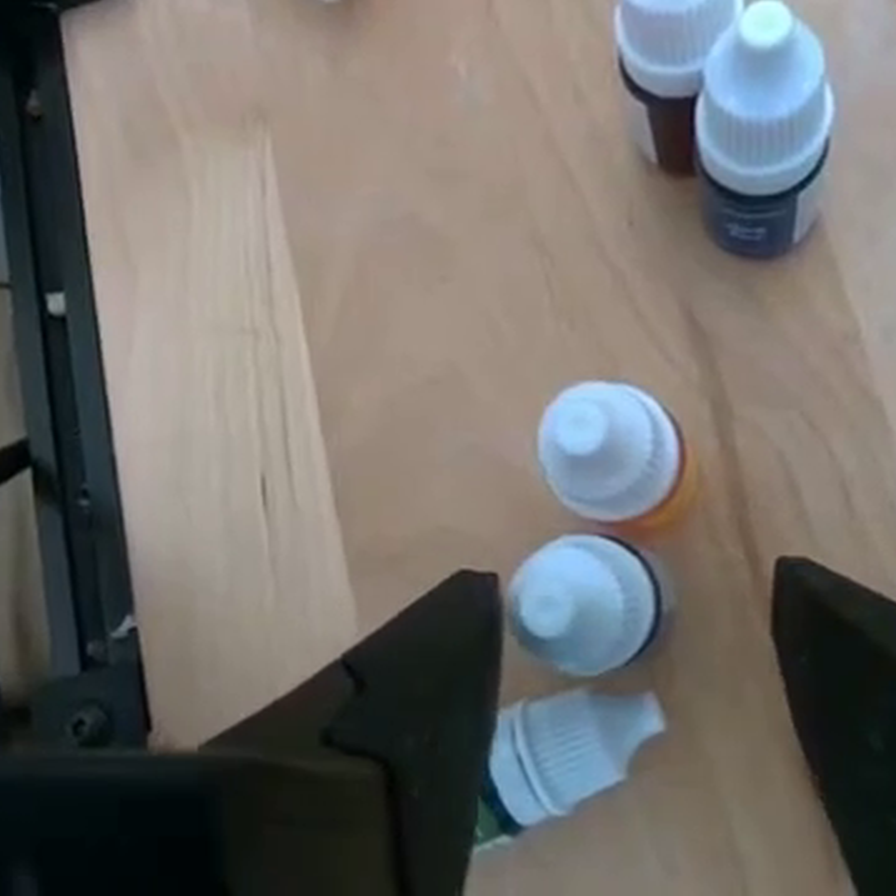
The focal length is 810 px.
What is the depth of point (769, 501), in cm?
12.7
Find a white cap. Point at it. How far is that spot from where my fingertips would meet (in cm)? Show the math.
Where the fingertips would meet: pixel (639, 587), depth ≈ 10.9 cm
White cap: pixel (767, 106), depth ≈ 9.6 cm
Ahead = object depth − fingertip depth = 9.6 − 10.9 = -1.3 cm
Right of the fingertips ≈ 1.4 cm
Down from the fingertips ≈ -5.9 cm
Distance = √(ahead² + right² + down²) = √((-1.3)² + 1.4² + (-5.9)²) = 6.2 cm
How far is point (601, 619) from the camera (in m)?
0.096
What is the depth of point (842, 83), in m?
0.135
